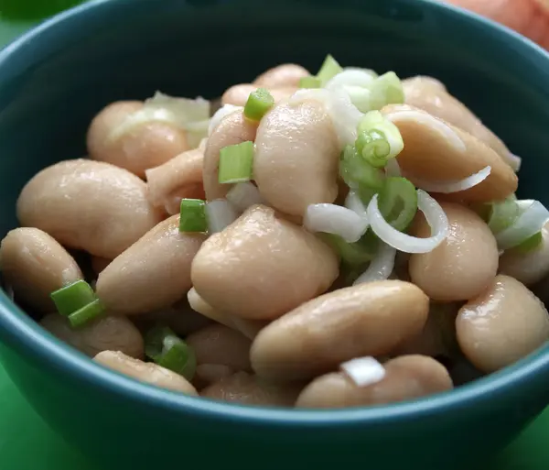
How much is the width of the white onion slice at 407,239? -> 0.4 inches
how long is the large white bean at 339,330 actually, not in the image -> 0.9 inches
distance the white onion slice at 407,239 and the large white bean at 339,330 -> 0.8 inches
